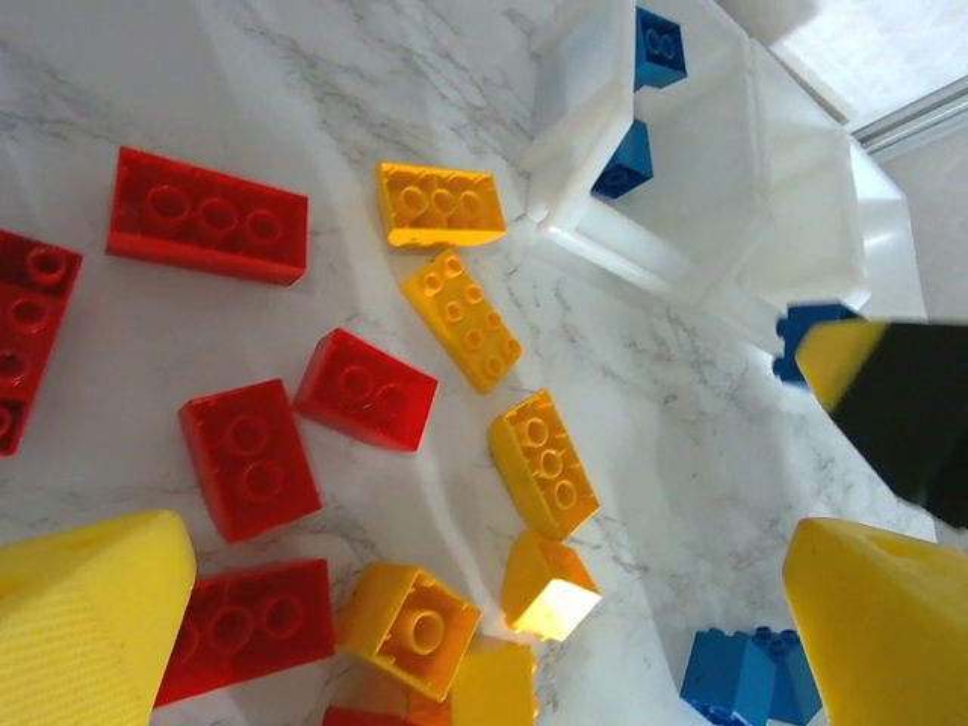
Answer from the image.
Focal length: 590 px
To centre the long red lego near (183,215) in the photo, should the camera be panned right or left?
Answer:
left
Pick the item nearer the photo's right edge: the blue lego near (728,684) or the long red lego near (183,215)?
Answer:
the blue lego
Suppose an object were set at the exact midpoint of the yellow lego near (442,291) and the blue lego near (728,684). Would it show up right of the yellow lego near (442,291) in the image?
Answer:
yes
